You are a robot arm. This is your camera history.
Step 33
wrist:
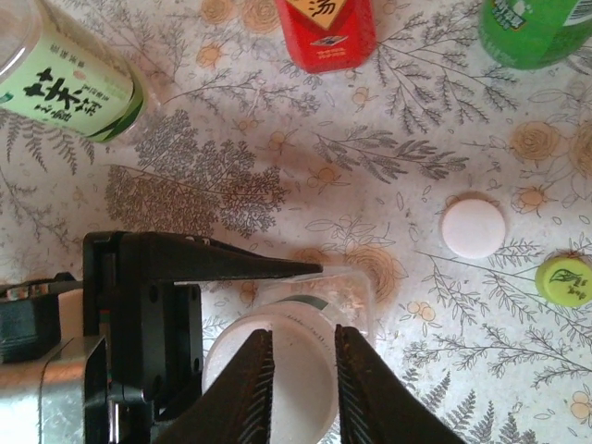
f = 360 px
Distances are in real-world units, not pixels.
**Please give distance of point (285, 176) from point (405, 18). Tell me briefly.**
About 144 mm apart.

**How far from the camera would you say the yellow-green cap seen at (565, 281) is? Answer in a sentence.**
It's roughly 217 mm from the lens.

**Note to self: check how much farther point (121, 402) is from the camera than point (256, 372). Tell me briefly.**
Around 74 mm deeper.

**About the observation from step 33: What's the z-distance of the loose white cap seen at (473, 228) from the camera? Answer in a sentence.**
The camera is 230 mm from the loose white cap seen at (473, 228).

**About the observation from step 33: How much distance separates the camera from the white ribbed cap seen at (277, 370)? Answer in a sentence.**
The depth is 96 mm.

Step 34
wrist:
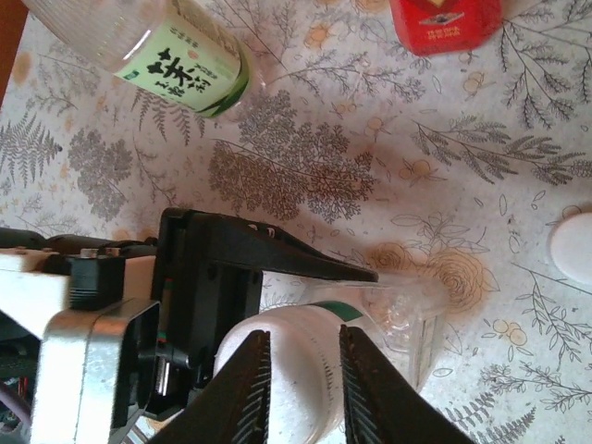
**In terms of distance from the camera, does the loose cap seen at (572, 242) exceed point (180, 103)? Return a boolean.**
false

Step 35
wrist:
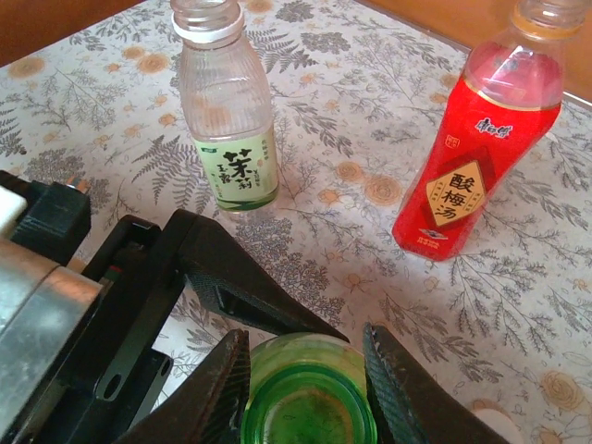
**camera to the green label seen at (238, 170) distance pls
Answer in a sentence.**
It's about 276 mm away.

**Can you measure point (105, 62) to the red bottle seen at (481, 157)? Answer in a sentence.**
The distance is about 502 mm.

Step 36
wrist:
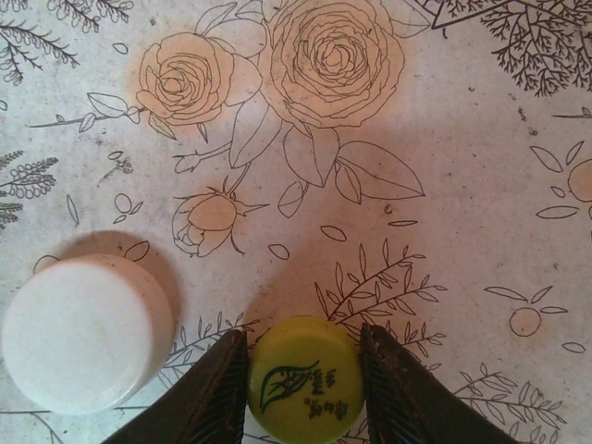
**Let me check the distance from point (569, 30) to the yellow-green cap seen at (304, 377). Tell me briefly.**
Roughly 115 mm.

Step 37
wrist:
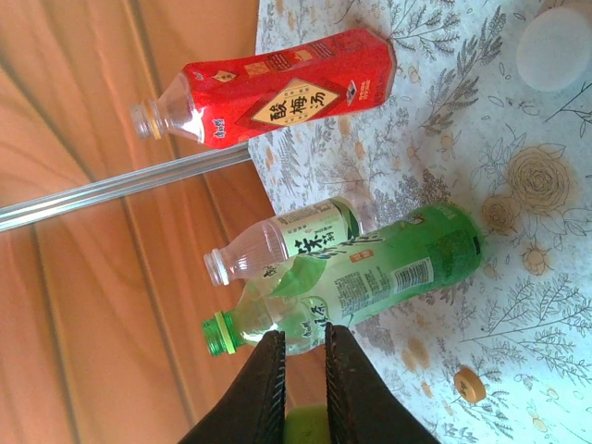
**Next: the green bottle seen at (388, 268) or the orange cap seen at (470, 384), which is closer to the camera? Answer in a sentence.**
The green bottle is closer.

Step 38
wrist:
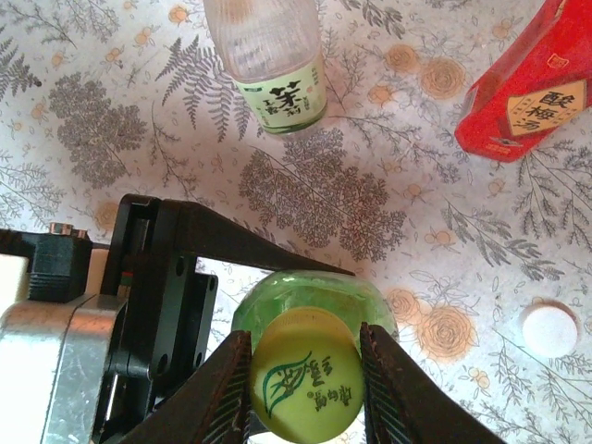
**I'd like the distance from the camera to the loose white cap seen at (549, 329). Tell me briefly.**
275 mm, roughly.

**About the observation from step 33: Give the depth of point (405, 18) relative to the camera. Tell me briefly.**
Somewhere near 259 mm.

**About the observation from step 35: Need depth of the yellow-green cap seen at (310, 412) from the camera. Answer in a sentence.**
I'd estimate 83 mm.

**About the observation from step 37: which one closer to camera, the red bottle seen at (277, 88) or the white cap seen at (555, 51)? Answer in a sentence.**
The white cap is the nearer one.

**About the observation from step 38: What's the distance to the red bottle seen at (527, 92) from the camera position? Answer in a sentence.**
That's 202 mm.

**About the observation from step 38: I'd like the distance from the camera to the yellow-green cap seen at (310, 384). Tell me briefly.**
About 87 mm from the camera.

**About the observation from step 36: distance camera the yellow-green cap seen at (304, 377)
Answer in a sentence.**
It's about 84 mm away.

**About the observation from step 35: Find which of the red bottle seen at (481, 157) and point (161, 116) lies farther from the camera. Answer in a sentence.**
Point (161, 116), it's more distant.

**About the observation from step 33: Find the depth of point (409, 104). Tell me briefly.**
Looks like 254 mm.

